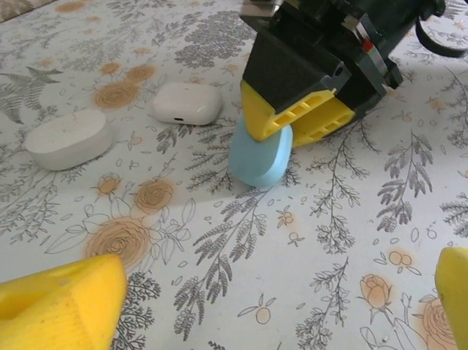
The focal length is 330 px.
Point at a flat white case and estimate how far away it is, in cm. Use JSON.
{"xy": [68, 140], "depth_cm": 24.4}
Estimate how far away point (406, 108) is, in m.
0.307
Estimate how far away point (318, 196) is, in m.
0.237
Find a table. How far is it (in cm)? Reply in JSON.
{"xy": [355, 223], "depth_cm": 22.0}
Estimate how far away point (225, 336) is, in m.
0.172
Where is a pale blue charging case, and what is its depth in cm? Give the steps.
Location: (260, 160)
Endpoints: (229, 145), (288, 160)
Apparent size = √((288 − 229)² + (160 − 145)²) = 61 px
Actual size ≈ 4.4 cm
Distance from the camera = focal length × actual size ÷ apparent size = 330 × 4.4 ÷ 61 = 23.8 cm
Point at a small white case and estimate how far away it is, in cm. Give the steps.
Location: (186, 103)
Endpoints: (152, 101), (222, 105)
Apparent size = √((222 − 152)² + (105 − 101)²) = 70 px
Actual size ≈ 6.1 cm
Distance from the camera = focal length × actual size ÷ apparent size = 330 × 6.1 ÷ 70 = 28.8 cm
